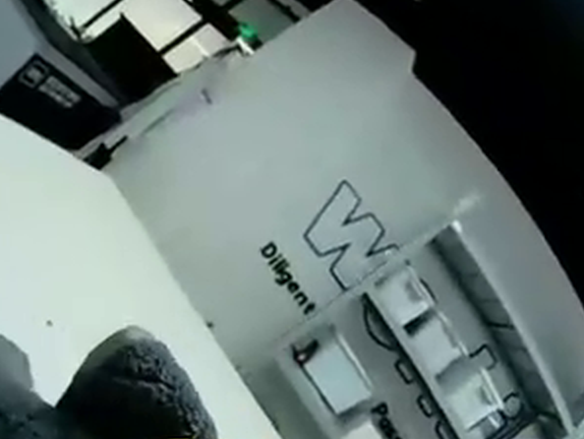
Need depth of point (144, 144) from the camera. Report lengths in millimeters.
Somewhere near 2765 mm.
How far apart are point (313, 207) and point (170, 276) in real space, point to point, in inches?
It's about 72.8 in.
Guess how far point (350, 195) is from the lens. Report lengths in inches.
Maybe 108.9 in.
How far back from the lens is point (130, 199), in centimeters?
274.2 cm.
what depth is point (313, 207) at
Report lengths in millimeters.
I'd say 2762 mm.
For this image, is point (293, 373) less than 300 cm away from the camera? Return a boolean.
True
